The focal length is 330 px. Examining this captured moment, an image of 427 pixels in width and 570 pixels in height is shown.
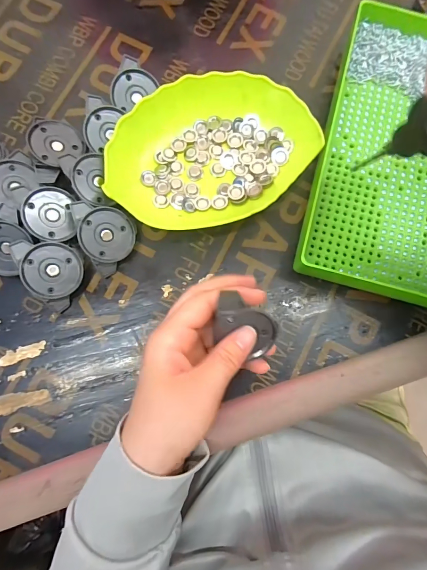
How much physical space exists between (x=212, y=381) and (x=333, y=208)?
0.588ft

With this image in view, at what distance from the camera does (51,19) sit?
316 millimetres

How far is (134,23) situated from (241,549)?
0.49 metres

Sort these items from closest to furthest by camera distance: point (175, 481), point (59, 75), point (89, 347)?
point (175, 481), point (89, 347), point (59, 75)

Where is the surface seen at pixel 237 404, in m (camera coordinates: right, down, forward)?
(0.018, 0.091, 0.248)

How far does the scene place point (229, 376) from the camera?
0.654 feet

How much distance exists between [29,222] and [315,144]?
0.23 meters

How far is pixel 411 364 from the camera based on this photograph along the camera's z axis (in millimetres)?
256

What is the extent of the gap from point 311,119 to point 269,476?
12.39 inches

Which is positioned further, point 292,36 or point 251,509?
point 292,36

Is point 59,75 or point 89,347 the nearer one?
point 89,347

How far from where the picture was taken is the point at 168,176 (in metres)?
0.28

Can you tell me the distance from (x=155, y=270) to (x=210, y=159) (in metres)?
0.11

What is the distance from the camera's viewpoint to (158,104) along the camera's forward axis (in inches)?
10.72

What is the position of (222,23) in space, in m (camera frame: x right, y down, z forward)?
(0.009, -0.254, 0.319)

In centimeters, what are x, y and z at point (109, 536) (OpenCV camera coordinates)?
(-6.3, 15.3, 20.1)

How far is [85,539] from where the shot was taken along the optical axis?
0.20 metres

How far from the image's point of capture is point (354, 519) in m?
0.28

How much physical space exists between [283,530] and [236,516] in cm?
4.2

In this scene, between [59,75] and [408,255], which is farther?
[59,75]

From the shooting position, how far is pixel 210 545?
0.925 feet

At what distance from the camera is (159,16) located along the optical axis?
31.8 cm

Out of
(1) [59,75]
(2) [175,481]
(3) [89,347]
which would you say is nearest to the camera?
(2) [175,481]
